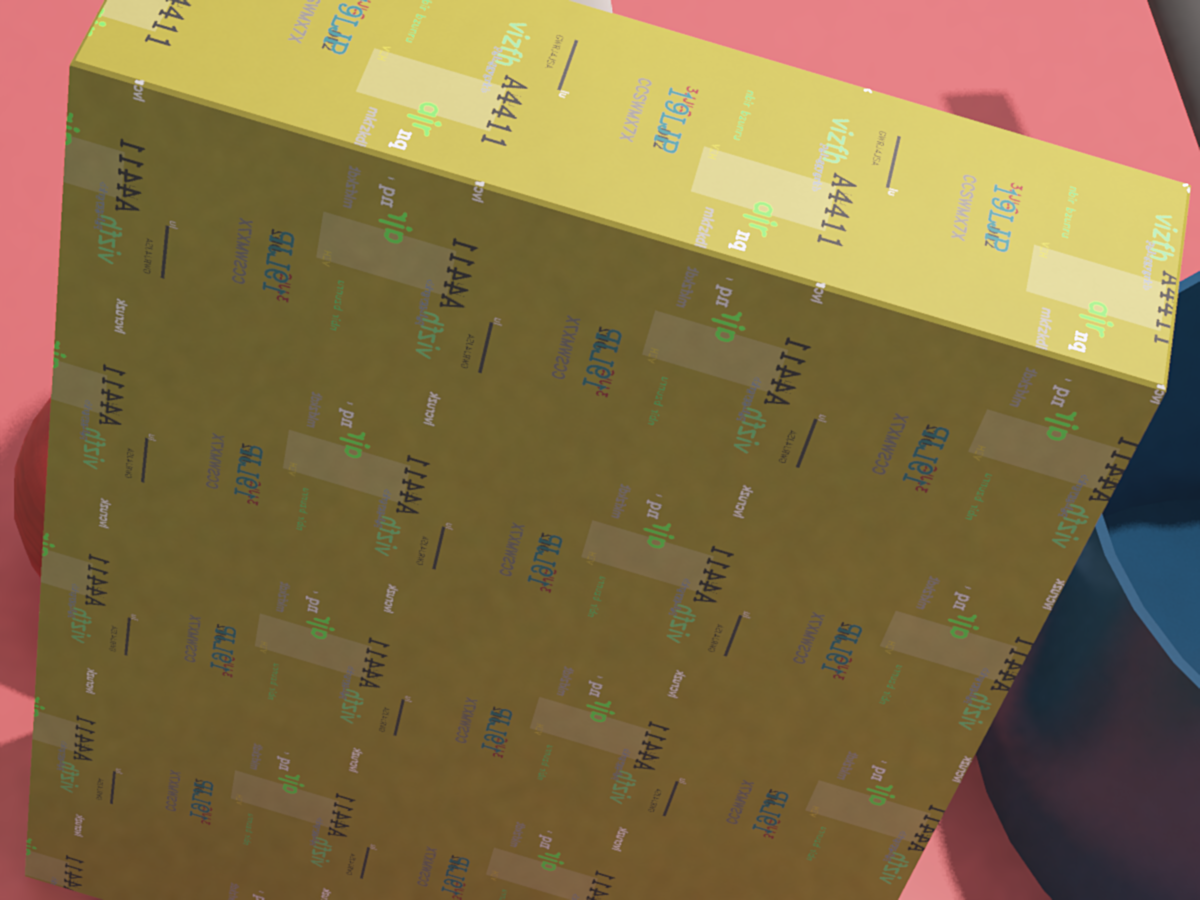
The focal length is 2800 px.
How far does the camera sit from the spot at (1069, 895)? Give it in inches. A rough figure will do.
31
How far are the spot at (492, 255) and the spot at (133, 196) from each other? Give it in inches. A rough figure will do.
3
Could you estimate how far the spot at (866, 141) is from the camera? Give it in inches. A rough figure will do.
21
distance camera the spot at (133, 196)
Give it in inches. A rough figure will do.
21
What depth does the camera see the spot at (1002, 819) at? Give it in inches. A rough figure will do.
31
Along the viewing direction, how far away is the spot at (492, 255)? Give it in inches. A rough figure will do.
21
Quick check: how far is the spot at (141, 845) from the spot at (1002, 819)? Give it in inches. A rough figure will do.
10
